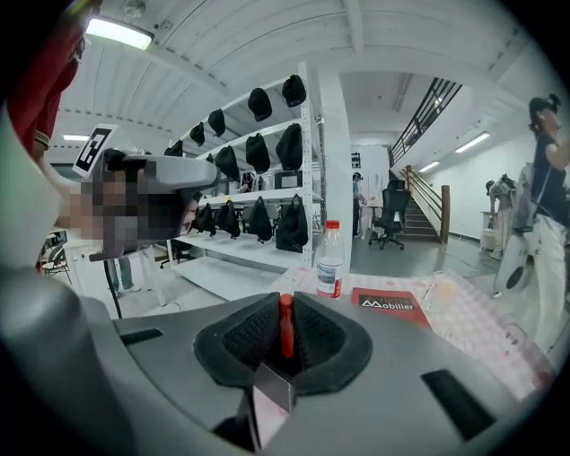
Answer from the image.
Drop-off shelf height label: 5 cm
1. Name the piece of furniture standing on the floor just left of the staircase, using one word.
Chair
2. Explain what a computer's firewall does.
A firewall monitors network traffic and blocks connections that its rules don't allow.
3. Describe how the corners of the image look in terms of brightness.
The corners are dark, fading to black around a rounded fisheye view.
4. Can you see whether the point @ 333,224 or the surface at 179,266 is farther from the camera?
the surface at 179,266
5. Tell me how far into the scene the surface at 222,299 sits, measured from the camera. No need to be exact.
4ft
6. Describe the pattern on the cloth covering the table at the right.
The cloth has a pink and white checked pattern.
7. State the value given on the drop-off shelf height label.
The drop-off shelf height label gives 5 cm.
